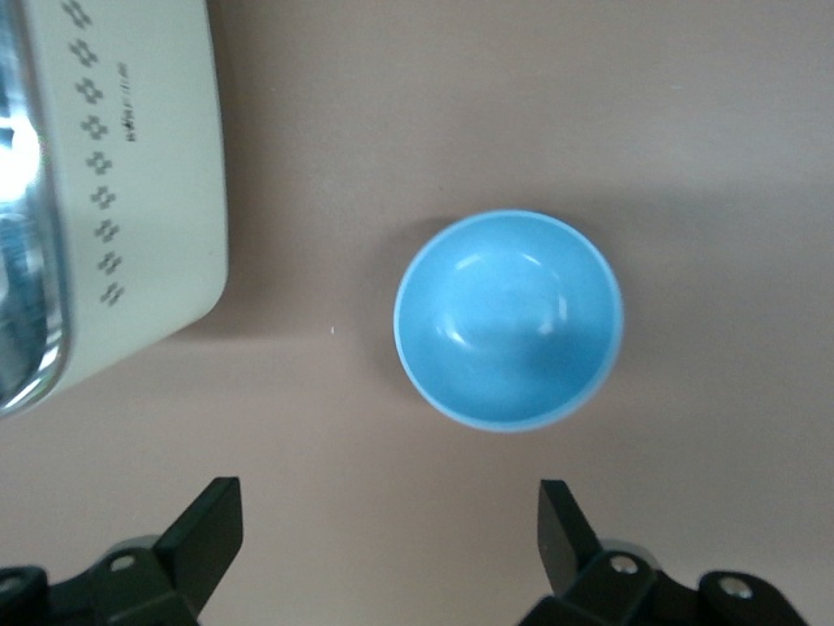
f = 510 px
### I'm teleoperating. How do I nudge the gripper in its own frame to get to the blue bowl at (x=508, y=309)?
0.069 m to the right, then 0.053 m up, then 0.179 m forward

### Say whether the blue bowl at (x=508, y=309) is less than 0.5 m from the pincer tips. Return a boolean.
true

